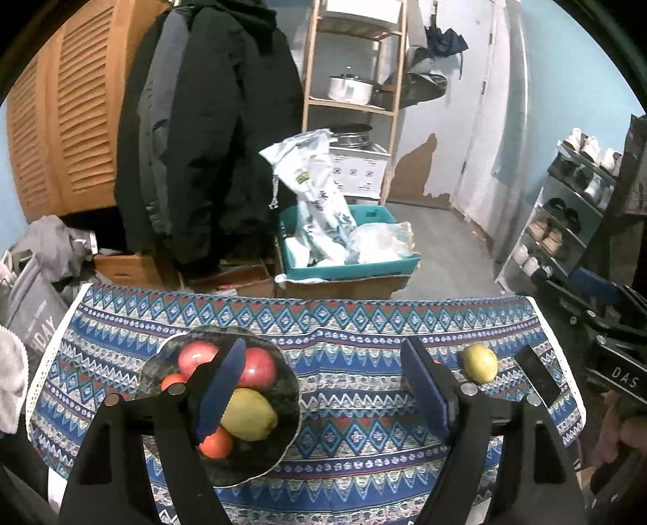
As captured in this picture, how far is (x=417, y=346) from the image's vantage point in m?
0.101

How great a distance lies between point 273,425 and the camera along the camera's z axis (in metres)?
0.264

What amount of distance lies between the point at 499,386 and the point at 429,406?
1.462 feet

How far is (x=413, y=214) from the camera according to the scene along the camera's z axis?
164.5 cm

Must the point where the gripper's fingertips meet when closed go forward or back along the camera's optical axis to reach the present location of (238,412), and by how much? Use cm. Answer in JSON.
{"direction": "forward", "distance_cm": 12.2}

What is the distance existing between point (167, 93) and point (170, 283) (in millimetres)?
689

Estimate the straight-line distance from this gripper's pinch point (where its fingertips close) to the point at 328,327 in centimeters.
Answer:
27.4

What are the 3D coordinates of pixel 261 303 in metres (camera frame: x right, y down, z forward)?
(-0.109, 0.057, 0.435)

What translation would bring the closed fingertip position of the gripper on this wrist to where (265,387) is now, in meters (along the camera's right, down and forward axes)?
(-0.075, 0.119, 0.168)

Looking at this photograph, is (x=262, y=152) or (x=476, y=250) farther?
(x=476, y=250)

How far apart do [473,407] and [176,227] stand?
0.624 m

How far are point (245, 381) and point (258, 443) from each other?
8.8 centimetres

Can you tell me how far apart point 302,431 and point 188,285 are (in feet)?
2.514

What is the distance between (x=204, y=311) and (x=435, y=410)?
1.389 ft

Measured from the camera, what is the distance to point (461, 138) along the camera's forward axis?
141.9 centimetres

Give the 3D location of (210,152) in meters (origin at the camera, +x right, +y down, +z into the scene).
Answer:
(-0.243, -0.261, 0.457)

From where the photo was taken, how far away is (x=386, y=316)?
0.443m

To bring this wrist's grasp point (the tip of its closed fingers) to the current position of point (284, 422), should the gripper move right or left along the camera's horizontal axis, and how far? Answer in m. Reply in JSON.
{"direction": "left", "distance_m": 0.048}

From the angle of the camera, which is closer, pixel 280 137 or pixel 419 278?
pixel 280 137

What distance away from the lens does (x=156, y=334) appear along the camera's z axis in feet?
1.207

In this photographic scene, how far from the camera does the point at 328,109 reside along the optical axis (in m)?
0.875

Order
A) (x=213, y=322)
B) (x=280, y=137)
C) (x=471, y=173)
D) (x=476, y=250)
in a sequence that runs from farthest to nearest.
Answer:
(x=471, y=173)
(x=476, y=250)
(x=280, y=137)
(x=213, y=322)

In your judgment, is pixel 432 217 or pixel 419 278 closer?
pixel 419 278

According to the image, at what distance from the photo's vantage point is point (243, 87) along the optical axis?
43.9 cm

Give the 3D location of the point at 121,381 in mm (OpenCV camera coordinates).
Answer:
(-343, 186, 289)

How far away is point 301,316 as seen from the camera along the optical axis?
1.419 feet

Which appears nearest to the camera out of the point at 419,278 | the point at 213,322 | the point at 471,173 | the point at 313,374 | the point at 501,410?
the point at 501,410
